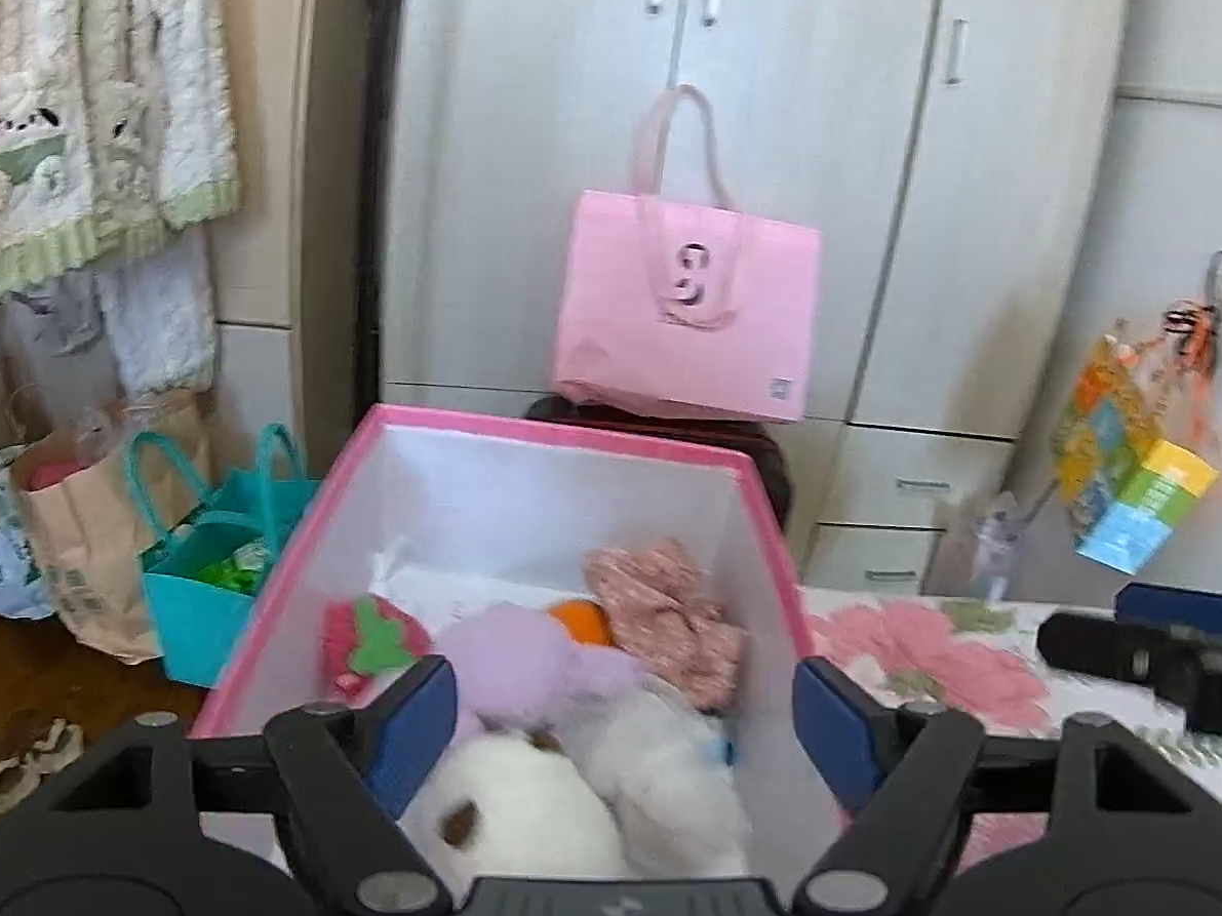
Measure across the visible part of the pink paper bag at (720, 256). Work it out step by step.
True span ≈ 31.2 cm
Edges: (571, 239), (818, 267)
Apparent span = √((818 − 571)² + (267 − 239)²) = 249 px
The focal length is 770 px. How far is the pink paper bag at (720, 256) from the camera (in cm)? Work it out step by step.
Depth = focal length × true span ÷ apparent span = 770 × 31.2 ÷ 249 = 96.5 cm
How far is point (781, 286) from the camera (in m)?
0.921
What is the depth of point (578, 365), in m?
0.912
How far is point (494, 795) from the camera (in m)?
0.240
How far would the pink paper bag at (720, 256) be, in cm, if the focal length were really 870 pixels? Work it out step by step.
Depth = focal length × true span ÷ apparent span = 870 × 31.2 ÷ 249 = 109.0 cm
